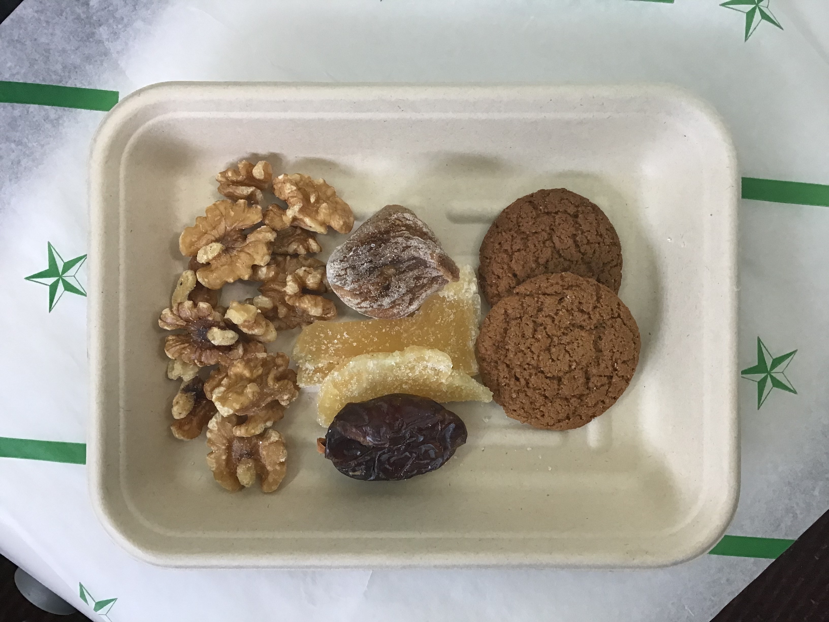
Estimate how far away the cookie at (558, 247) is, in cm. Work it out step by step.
Edges: (479, 249), (621, 248)
True size ≈ 4.8 cm
Apparent size = √((621 - 479)² + (249 - 248)²) = 142 px
Focal length ≈ 740 px
Depth = focal length · true size / apparent size = 740 · 4.8 / 142 = 25.0 cm
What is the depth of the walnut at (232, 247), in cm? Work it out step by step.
Edges: (183, 254), (261, 207)
True size ≈ 3.0 cm
Apparent size = √((261 - 183)² + (254 - 207)²) = 91 px
Depth = focal length · true size / apparent size = 740 · 3.0 / 91 = 24.4 cm
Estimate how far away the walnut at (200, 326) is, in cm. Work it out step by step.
Edges: (164, 347), (243, 347)
True size ≈ 2.6 cm
Apparent size = 243 - 164 = 79 px
Depth = focal length · true size / apparent size = 740 · 2.6 / 79 = 24.4 cm
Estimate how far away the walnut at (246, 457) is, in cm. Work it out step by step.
Edges: (206, 457), (287, 457)
True size ≈ 2.7 cm
Apparent size = 287 - 206 = 81 px
Depth = focal length · true size / apparent size = 740 · 2.7 / 81 = 24.7 cm
